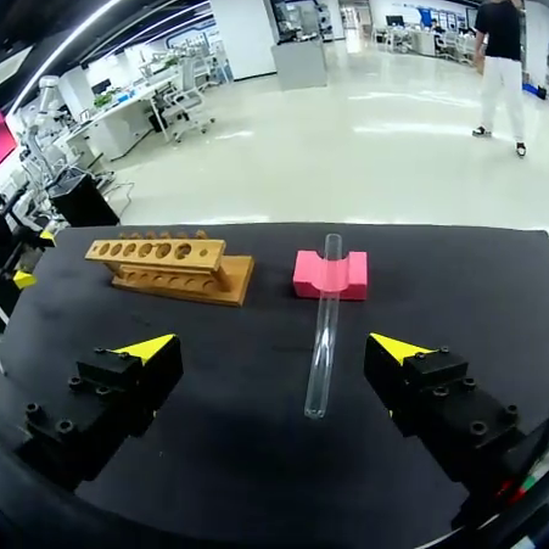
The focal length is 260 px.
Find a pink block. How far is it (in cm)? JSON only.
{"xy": [351, 280], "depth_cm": 25.8}
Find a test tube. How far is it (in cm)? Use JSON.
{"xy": [315, 403], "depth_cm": 21.8}
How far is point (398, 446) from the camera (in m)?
0.170
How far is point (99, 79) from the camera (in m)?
4.046
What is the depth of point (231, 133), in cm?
257.7
